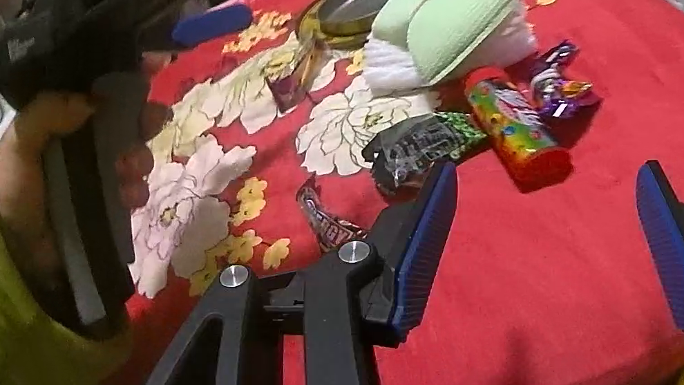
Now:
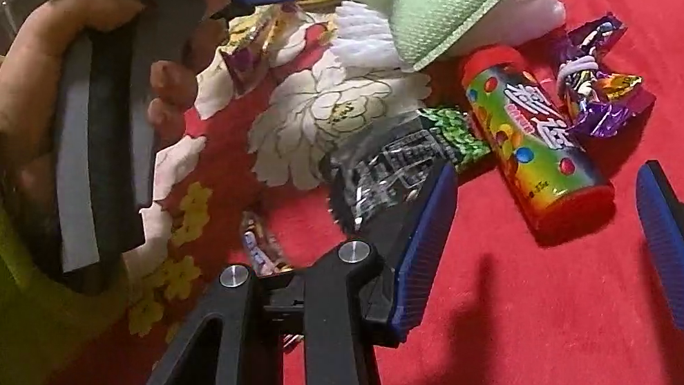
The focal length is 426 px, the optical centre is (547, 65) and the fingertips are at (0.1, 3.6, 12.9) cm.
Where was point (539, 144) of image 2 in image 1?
[518, 123]
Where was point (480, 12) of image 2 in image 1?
[475, 43]
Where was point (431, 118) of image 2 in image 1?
[443, 116]
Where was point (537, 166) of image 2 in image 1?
[518, 137]
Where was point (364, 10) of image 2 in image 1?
[387, 46]
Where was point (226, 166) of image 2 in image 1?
[278, 164]
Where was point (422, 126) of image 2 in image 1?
[438, 121]
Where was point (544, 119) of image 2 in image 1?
[521, 109]
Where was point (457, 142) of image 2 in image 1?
[463, 130]
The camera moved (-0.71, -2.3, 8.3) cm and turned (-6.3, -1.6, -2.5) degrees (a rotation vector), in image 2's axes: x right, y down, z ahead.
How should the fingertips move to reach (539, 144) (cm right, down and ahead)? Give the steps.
Match in image 1: (518, 123)
Lens distortion: small
Without the rotation = (518, 123) rotated by (6.3, 1.6, 2.5) degrees = (529, 75)
Parallax in y = 75 − 144 = -69 px
Pixels from centre = 75 − 65 = 10 px
Depth = (focal length × move down − pixels from centre × move ahead) / parallax = (426 × (-2.3) − 10 × 8.3) / (-69) = (-979.8 − 83) / (-69) = -1062.8 / (-69) = 15.4 cm
Right of the camera = (x − centre x) × depth / focal length = (539 − 547) × 15.4 / 426 = -0.3 cm
Down from the camera = (y − centre y) × depth / focal length = (144 − 65) × 15.4 / 426 = 2.9 cm
Offset = (right, down, depth) − fingertips = (-0.3, 2.9, 15.4) − (0.1, 3.6, 12.9) = (-0.4, -0.7, 2.5) cm
Would closing now pinch that exact spot? no
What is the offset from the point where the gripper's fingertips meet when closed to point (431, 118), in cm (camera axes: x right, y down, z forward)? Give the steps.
Match in image 1: (443, 116)
Lens distortion: small
Without the rotation = (443, 116) rotated by (6.3, 1.6, 2.5) degrees = (455, 64)
Parallax in y = 64 − 118 = -54 px
Pixels from centre = 64 − 65 = -1 px
Depth = (focal length × move down − pixels from centre × move ahead) / parallax = (426 × (-2.3) − (-1) × 8.3) / (-54) = (-979.8 − (-8.3)) / (-54) = -971.5 / (-54) = 18.0 cm
Right of the camera ≈ -5.1 cm
Down from the camera ≈ 2.3 cm
Offset = (right, down, depth) − fingertips = (-5.1, 2.3, 18.0) − (0.1, 3.6, 12.9) = (-5.2, -1.3, 5.1) cm
Would closing now pinch that exact spot? no
